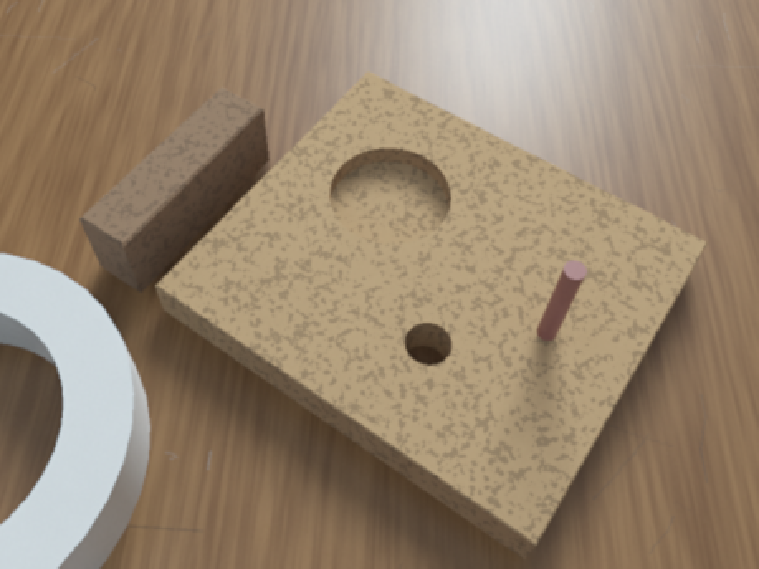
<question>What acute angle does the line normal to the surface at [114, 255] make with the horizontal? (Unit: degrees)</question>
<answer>0</answer>
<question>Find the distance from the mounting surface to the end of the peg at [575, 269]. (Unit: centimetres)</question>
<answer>3.5</answer>
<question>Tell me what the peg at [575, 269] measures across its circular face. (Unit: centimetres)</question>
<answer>0.6</answer>
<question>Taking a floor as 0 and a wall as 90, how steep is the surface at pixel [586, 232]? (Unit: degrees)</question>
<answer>0</answer>
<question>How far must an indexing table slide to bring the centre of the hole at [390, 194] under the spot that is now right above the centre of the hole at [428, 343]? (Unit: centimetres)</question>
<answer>5.7</answer>
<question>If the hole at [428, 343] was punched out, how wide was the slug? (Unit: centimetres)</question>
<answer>1.4</answer>
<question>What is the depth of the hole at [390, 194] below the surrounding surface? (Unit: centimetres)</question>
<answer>0.8</answer>
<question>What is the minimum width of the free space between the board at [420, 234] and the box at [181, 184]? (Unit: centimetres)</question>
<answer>1.0</answer>
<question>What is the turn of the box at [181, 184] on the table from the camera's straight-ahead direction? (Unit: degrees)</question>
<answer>29</answer>
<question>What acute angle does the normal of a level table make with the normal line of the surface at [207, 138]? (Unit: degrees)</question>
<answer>0</answer>
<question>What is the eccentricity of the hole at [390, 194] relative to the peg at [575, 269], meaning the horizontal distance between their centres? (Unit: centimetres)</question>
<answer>6.9</answer>
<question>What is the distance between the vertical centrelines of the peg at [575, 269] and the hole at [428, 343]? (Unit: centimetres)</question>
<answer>3.6</answer>
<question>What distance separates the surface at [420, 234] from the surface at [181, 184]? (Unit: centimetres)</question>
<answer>8.1</answer>
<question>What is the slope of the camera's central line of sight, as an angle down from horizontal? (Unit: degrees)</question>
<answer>59</answer>
